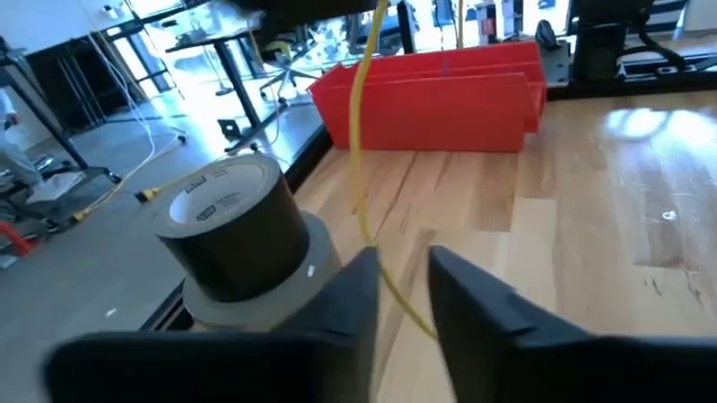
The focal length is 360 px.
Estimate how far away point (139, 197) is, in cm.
252.4
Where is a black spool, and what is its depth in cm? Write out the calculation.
Position in the image: (232, 233)
Edge pixels: (177, 259), (294, 200)
Size in pixels = sqrt((294 - 177)**2 + (259 - 200)**2) = 131 px
Physical size ~ 9.7 cm
Distance from the camera = focal length * physical size / size in pixels = 360 * 9.7 / 131 = 26.7 cm
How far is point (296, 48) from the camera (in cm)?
343.7
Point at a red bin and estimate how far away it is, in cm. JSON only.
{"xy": [454, 100], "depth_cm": 42.8}
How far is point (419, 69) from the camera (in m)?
0.518
